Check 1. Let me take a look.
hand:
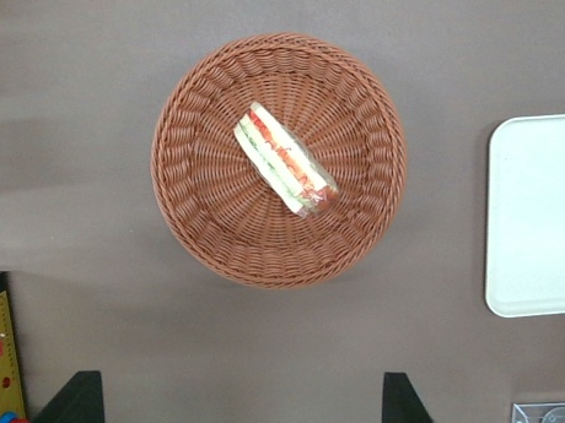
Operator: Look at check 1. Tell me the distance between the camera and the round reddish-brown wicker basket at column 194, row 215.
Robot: About 58.9 cm.
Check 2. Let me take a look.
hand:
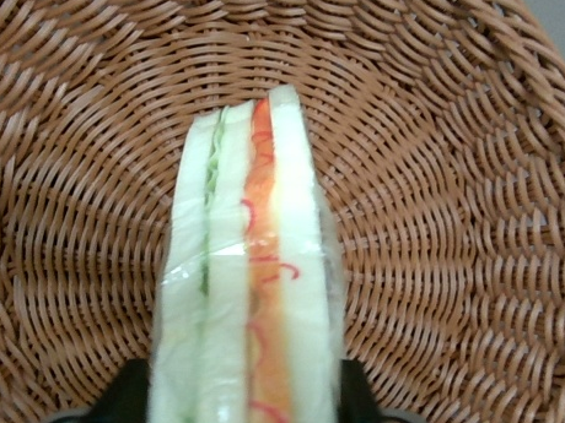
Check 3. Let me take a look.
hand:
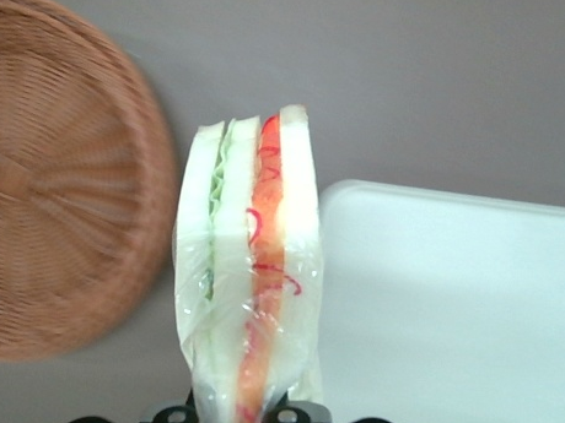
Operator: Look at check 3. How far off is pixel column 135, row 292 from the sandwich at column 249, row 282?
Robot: Somewhere around 25.7 cm.
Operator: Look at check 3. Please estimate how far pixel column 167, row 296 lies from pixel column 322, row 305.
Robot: 14.1 cm
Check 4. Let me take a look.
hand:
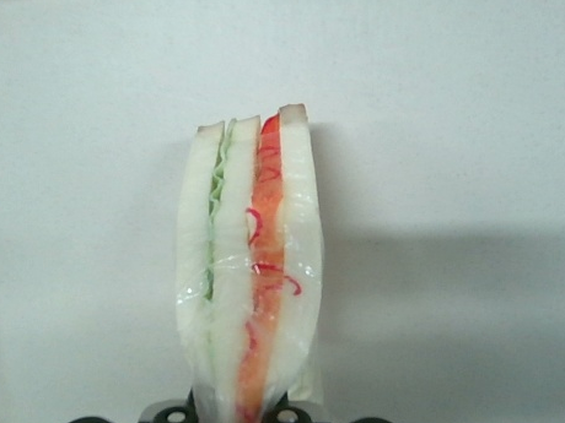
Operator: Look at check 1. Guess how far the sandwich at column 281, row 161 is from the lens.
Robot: I'd say 50.6 cm.
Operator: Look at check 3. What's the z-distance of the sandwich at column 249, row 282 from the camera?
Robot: Somewhere near 14.5 cm.
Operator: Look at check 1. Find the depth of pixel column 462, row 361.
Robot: Around 65.8 cm.
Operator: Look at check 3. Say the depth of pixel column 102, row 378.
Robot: The camera is 43.6 cm from pixel column 102, row 378.
